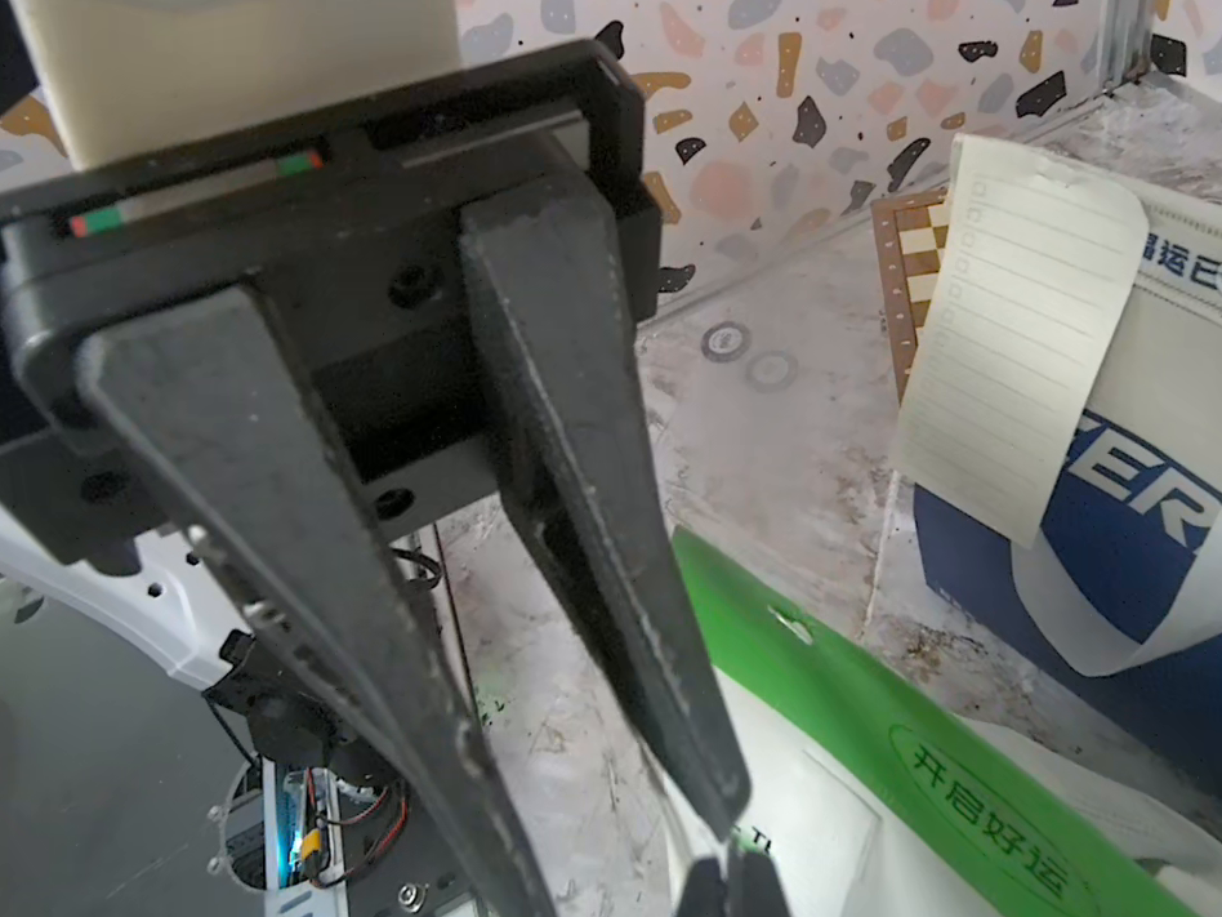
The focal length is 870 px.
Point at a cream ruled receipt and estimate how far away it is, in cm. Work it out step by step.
Position in the image: (1047, 227)
Edge pixels: (970, 514), (1059, 158)
Size in the image = √((1059 − 970)² + (514 − 158)²) = 367 px
Real size ≈ 13.5 cm
Depth = focal length × real size / size in the image = 870 × 13.5 / 367 = 32.0 cm
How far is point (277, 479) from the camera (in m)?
0.097
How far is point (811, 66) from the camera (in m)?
0.725
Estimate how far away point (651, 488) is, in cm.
11.0
